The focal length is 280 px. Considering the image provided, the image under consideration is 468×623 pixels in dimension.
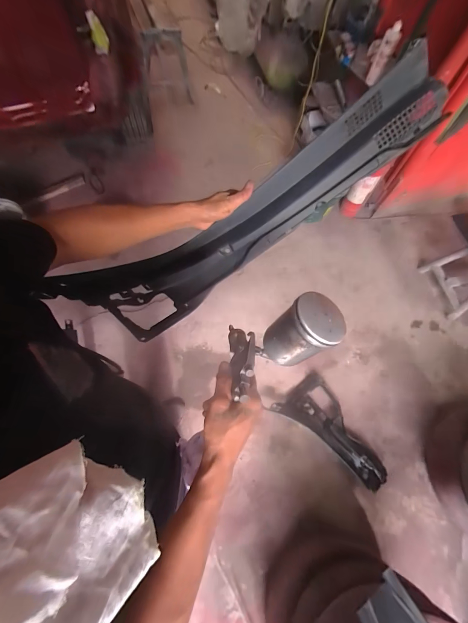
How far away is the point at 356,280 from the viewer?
1.78 meters

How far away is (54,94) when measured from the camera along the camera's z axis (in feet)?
4.04

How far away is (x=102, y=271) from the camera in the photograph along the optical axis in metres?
0.66

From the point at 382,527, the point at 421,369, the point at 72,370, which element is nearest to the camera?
the point at 72,370

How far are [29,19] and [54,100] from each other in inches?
9.90

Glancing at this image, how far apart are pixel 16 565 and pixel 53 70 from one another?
168.8 centimetres

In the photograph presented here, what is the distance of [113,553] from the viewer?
220mm

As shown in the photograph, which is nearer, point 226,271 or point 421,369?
point 226,271

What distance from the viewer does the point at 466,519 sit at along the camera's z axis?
4.046 ft

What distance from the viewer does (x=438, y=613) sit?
781 millimetres

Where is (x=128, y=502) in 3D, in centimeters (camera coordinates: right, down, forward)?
(-9.1, 16.5, 24.3)

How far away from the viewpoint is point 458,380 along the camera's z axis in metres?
1.48

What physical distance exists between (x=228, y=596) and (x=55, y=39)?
231.3cm

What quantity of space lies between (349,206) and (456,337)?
99.7 cm

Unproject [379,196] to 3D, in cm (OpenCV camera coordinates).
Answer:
(97.2, -77.0, 188.5)

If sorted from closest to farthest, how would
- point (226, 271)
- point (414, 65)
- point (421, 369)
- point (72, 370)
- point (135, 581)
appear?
point (135, 581)
point (72, 370)
point (414, 65)
point (226, 271)
point (421, 369)

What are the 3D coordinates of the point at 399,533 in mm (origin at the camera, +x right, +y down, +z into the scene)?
(756, 1018, 1286)

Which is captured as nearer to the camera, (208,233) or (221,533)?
(208,233)

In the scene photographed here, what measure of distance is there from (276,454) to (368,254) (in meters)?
1.33

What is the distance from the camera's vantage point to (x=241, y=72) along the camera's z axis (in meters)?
2.25

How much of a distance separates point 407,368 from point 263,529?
1.10 m

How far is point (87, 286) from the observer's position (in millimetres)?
669

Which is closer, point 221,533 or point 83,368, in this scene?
point 83,368
